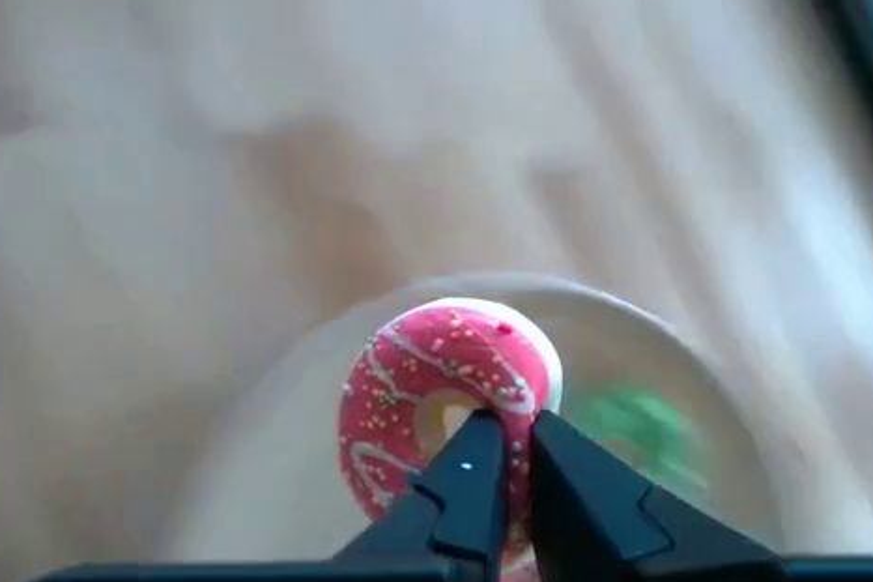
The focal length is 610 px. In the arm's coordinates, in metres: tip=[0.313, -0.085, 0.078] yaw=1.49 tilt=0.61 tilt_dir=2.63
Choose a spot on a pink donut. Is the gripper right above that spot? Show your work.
Pink donut: pixel (423, 395)
Going straight down, the gripper lands at: (417, 437)
Error right in the image: about -0.020 m
Error up in the image: about 0.005 m
Image right, in the arm's axes = (cos(yaw), sin(yaw)) = (cos(1.49), sin(1.49)) = (0.081, 0.997)
Image up, in the arm's axes = (-sin(yaw), cos(yaw)) = (-0.997, 0.081)
Move = error right * image right + error up * image up = -0.020 * (0.081, 0.997) + 0.005 * (-0.997, 0.081) = (-0.007, -0.020) m
Target = tip + move = (0.313, -0.085) + (-0.007, -0.020) = (0.306, -0.105) m
Distance to move = sqrt((-0.007)^2 + (-0.020)^2) = 0.021 m
Lined up (within 0.02 m)? 0.021 >= 0.02, so no
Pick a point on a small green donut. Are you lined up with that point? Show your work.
Small green donut: pixel (644, 425)
Going straight down, the gripper lands at: (417, 437)
Error right in the image: about 0.072 m
Error up in the image: about 0.004 m
Image right, in the arm's axes = (cos(yaw), sin(yaw)) = (cos(1.49), sin(1.49)) = (0.081, 0.997)
Image up, in the arm's axes = (-sin(yaw), cos(yaw)) = (-0.997, 0.081)
Move = error right * image right + error up * image up = 0.072 * (0.081, 0.997) + 0.004 * (-0.997, 0.081) = (0.002, 0.072) m
Target = tip + move = (0.313, -0.085) + (0.002, 0.072) = (0.315, -0.013) m
Distance to move = sqrt(0.002^2 + 0.072^2) = 0.072 m
Lined up (within 0.02 m)? 0.072 >= 0.02, so no
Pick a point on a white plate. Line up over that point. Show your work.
White plate: pixel (258, 481)
Going straight down, the gripper lands at: (417, 437)
Error right in the image: about -0.049 m
Error up in the image: about -0.014 m
Image right, in the arm's axes = (cos(yaw), sin(yaw)) = (cos(1.49), sin(1.49)) = (0.081, 0.997)
Image up, in the arm's axes = (-sin(yaw), cos(yaw)) = (-0.997, 0.081)
Move = error right * image right + error up * image up = -0.049 * (0.081, 0.997) + (-0.014) * (-0.997, 0.081) = (0.010, -0.050) m
Target = tip + move = (0.313, -0.085) + (0.010, -0.050) = (0.323, -0.135) m
Distance to move = sqrt(0.010^2 + (-0.050)^2) = 0.051 m
Lined up before the move (within 0.02 m)? 0.051 >= 0.02, so no
